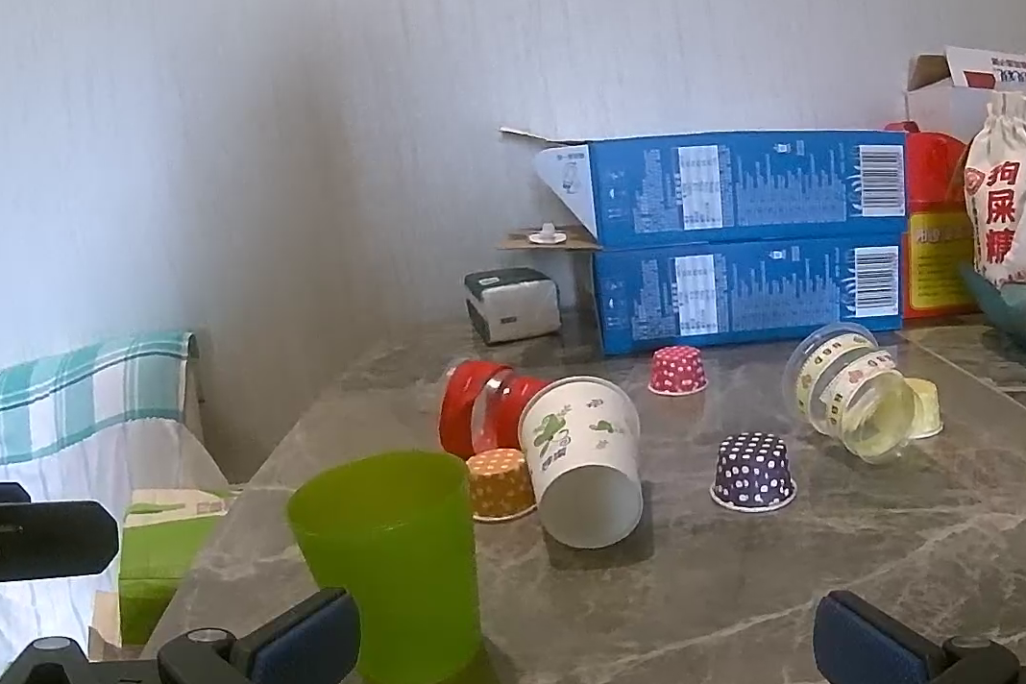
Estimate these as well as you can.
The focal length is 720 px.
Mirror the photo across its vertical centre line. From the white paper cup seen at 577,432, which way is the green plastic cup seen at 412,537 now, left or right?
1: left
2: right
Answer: 2
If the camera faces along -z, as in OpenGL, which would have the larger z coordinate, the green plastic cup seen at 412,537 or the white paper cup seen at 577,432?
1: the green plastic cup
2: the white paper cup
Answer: 1
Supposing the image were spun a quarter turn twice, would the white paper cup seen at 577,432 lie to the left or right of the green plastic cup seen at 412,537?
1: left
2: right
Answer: 1
